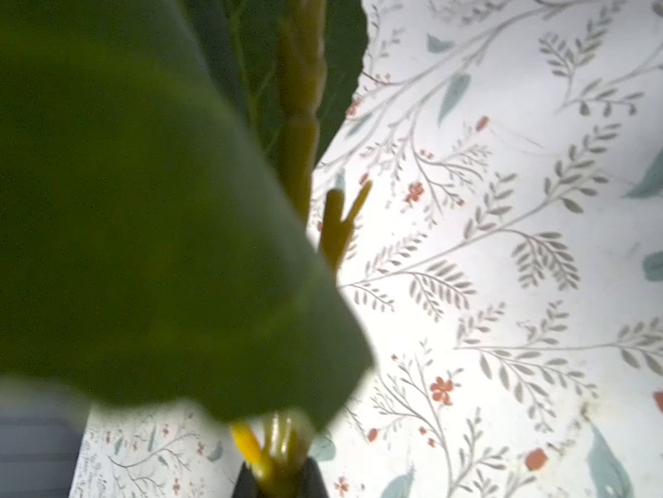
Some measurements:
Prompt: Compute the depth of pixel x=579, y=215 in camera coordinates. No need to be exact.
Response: around 7 inches

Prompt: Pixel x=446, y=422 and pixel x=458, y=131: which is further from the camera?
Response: pixel x=458, y=131

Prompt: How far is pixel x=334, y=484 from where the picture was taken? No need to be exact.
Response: around 9 inches

